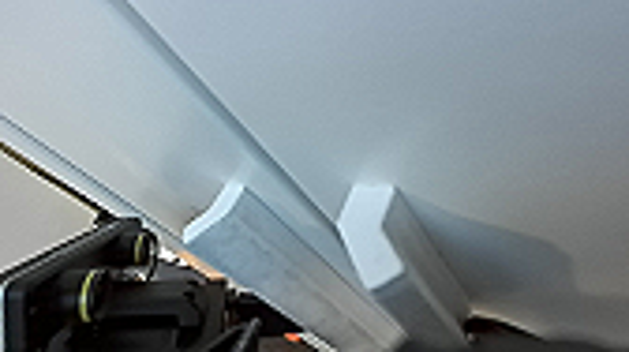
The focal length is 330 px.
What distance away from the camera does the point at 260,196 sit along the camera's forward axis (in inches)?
4.89

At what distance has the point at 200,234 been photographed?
0.118m
